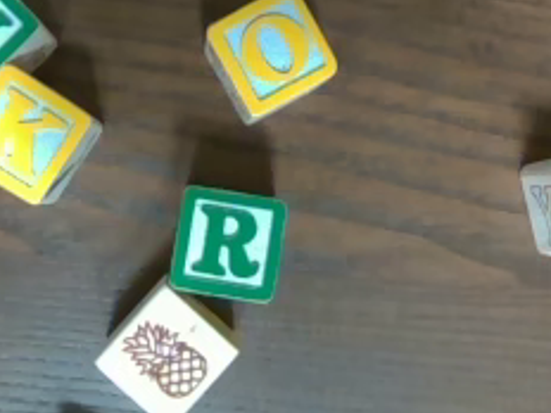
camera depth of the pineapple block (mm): 218
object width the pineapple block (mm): 33
